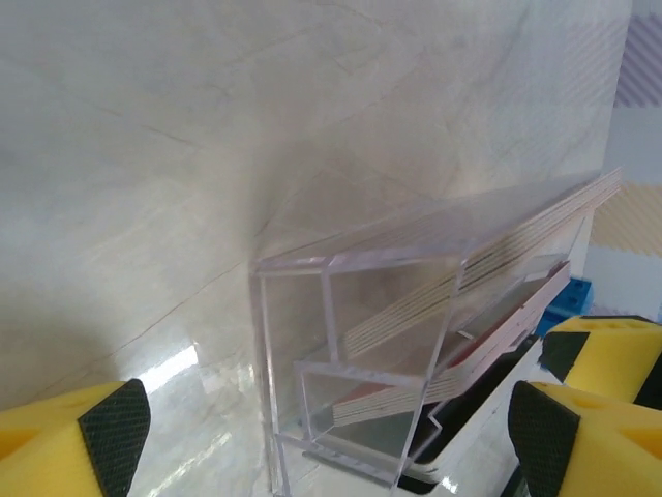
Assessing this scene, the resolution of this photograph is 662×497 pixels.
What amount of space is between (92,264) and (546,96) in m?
0.280

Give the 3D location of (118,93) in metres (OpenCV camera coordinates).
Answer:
(-0.043, -0.032, 0.083)

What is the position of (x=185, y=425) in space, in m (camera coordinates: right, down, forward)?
(-0.040, 0.050, 0.115)

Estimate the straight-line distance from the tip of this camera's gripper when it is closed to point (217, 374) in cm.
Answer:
4.2

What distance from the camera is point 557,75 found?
0.265 meters

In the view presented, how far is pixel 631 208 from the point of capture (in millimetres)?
485

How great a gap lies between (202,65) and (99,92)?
0.080 ft

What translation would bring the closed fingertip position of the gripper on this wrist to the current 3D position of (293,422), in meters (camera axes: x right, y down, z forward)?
(-0.013, 0.029, 0.058)

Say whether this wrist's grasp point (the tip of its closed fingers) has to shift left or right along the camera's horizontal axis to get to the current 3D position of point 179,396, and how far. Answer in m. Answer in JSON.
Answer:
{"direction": "left", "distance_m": 0.041}

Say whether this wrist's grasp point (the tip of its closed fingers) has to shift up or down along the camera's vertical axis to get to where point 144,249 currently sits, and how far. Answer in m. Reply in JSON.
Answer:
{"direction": "up", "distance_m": 0.035}

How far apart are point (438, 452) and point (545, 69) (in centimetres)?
24.1

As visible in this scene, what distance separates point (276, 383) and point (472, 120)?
5.92 inches

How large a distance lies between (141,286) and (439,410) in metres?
0.094

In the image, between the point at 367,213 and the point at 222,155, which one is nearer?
the point at 222,155

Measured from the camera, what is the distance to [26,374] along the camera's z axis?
83 millimetres

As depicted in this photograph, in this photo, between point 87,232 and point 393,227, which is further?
point 393,227

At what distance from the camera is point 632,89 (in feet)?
1.440

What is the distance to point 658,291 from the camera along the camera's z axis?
50.2 cm

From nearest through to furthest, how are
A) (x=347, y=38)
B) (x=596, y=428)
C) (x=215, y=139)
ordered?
(x=596, y=428) < (x=215, y=139) < (x=347, y=38)

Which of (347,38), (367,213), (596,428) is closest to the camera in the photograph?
(596,428)

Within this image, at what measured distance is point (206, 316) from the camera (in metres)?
0.112

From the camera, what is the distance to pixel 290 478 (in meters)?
0.157

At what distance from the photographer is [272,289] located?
0.127 meters

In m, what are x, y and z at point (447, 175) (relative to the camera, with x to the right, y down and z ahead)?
(0.057, -0.035, 0.190)

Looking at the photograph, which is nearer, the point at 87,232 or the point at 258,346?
the point at 87,232

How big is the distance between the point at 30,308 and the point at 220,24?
7.5 cm

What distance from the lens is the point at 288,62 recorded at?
4.40 inches
